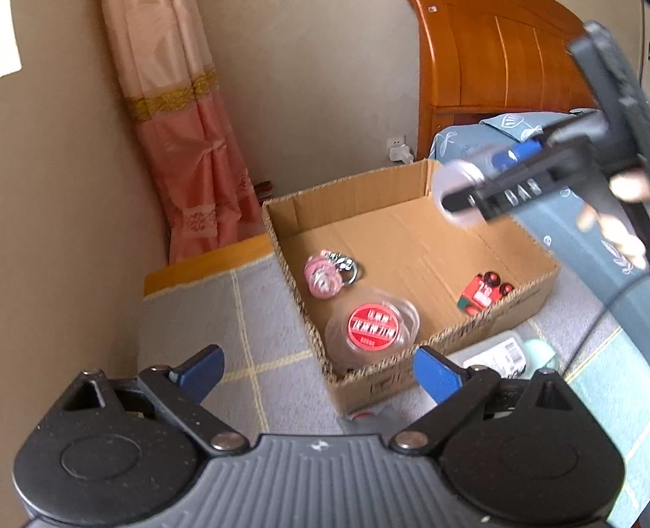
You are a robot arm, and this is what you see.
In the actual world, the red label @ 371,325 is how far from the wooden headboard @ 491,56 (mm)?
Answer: They're about 1179mm apart.
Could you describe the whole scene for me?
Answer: An open cardboard box sits on a grey checked cloth in a bedroom, with small items inside it and a bottle lying beside it. A black gripper with blue pads fills the bottom edge, and another one held by a person comes in from the right. Behind them are a pink curtain, a plain wall and a bed with a wooden headboard and blue bedding.
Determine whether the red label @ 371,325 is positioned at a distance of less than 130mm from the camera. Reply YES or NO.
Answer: NO
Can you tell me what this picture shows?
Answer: A gripper reaches over a bedroom surface where an open cardboard box holds a few small items, while a second hand-held gripper holds a clear object at the right.
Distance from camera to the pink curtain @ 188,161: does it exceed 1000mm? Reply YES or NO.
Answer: NO
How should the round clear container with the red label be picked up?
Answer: Grip it gently around its sides so the clear plastic isn't squashed.
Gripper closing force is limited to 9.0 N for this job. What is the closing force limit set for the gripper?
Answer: 9.0 N
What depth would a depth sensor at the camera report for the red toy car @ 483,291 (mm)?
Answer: I'd say 284mm.
